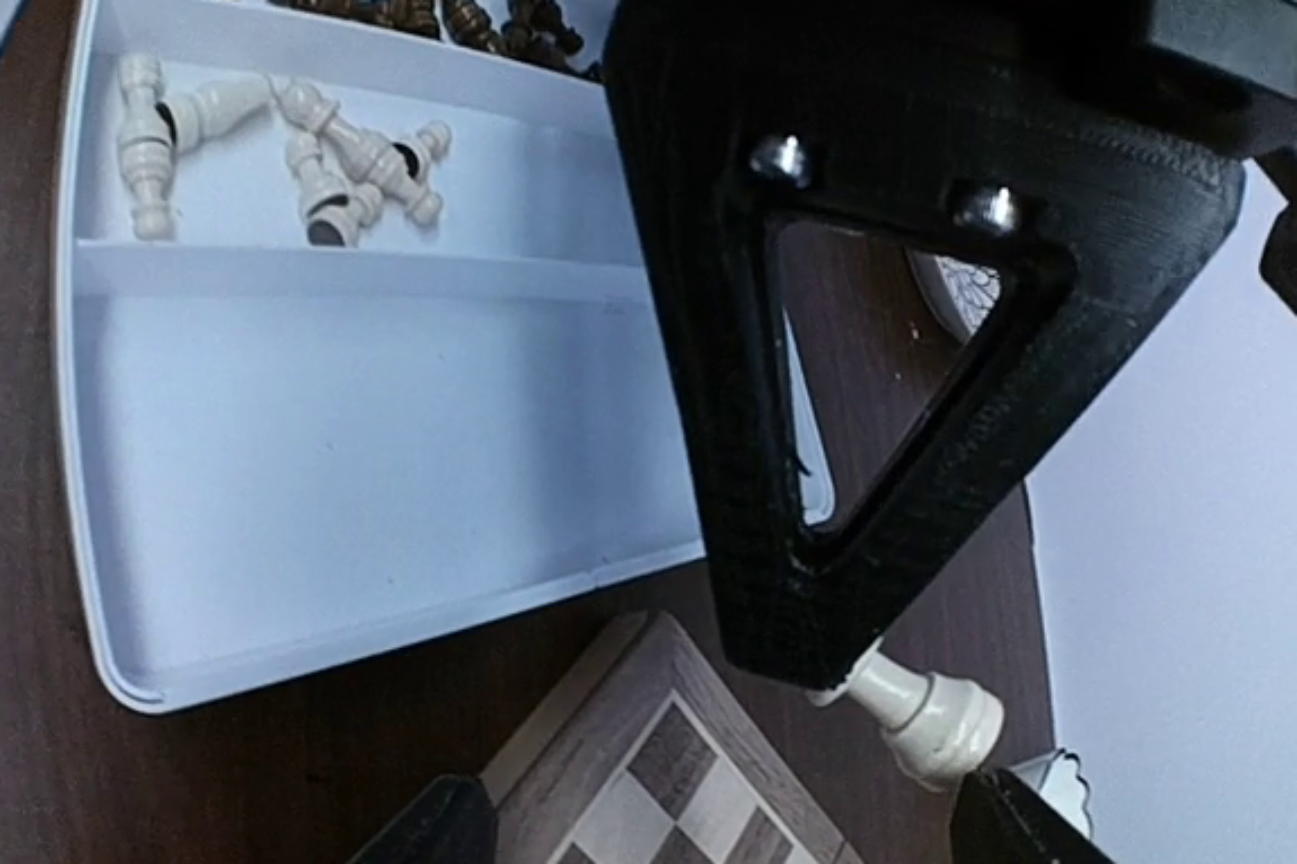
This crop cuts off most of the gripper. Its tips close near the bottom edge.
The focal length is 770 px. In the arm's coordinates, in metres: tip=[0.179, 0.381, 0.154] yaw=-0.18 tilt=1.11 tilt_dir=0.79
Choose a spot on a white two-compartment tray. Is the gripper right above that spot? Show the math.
White two-compartment tray: pixel (337, 456)
Where the gripper would land: (339, 755)
Gap right in the image ≈ -0.012 m
Gap up in the image ≈ 0.084 m
Image right, in the arm's axes = (cos(yaw), sin(yaw)) = (cos(-0.18), sin(-0.18)) = (0.984, -0.179)
Image up, in the arm's axes = (-sin(yaw), cos(yaw)) = (0.179, 0.984)
Move = gap right × image right + gap up × image up = -0.012 × (0.984, -0.179) + 0.084 × (0.179, 0.984) = (0.003, 0.085) m
Goal = tip + move = (0.179, 0.381) + (0.003, 0.085) = (0.182, 0.466) m
Length of the move = √(0.003² + 0.085²) = 0.085 m
Lined up (within 0.02 m)? 0.085 ≥ 0.02, so no
